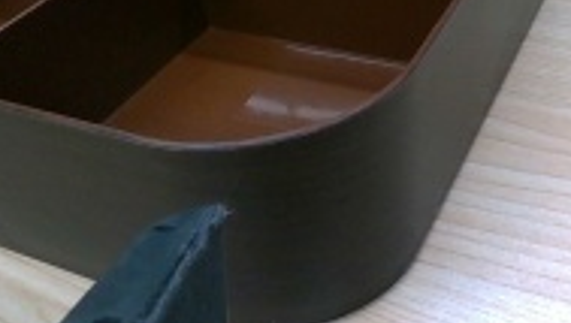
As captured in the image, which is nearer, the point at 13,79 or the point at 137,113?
the point at 13,79

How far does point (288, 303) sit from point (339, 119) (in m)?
0.055

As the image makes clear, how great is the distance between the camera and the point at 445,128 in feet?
0.575

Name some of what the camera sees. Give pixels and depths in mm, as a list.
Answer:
- brown tray (336, 185): 142 mm

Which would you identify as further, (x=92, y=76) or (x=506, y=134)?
(x=92, y=76)

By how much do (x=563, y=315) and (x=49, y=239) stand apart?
5.54 inches

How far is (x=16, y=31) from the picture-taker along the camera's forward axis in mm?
209

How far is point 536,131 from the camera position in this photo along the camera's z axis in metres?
0.215

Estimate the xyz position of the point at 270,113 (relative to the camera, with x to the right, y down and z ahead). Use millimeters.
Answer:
(-4, -17, 240)

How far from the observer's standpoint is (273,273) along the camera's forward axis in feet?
0.511

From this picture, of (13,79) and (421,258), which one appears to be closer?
(421,258)

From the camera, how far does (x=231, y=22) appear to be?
0.909ft

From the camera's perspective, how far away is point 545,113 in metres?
0.222

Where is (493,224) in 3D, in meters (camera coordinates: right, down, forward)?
(0.062, 0.019, 0.187)

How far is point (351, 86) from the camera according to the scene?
0.802 ft

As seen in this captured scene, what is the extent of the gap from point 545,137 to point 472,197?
0.126ft

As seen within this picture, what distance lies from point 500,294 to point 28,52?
0.158m

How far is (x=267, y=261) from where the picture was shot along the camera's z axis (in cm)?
15.3
